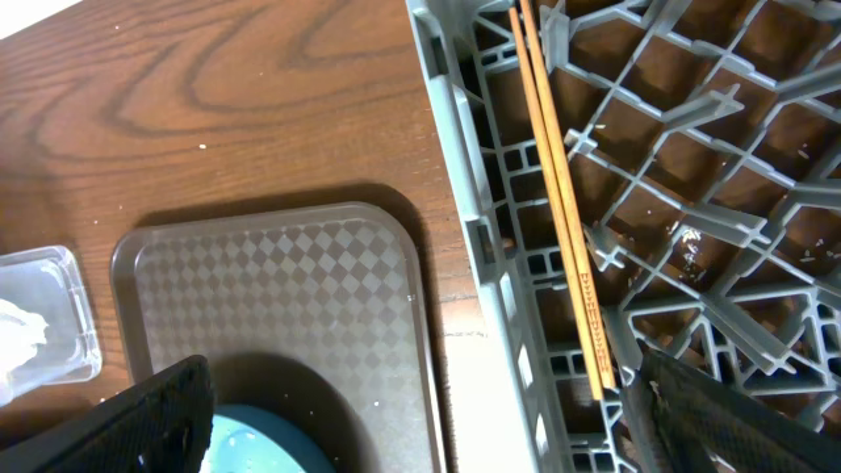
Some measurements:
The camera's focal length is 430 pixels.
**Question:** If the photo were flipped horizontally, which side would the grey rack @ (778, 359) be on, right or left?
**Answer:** Left.

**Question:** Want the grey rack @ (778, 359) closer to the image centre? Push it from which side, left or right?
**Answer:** Right.

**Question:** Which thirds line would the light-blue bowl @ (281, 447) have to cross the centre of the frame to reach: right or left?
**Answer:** Right.

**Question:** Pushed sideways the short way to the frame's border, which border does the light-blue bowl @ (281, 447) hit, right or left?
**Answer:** Left.

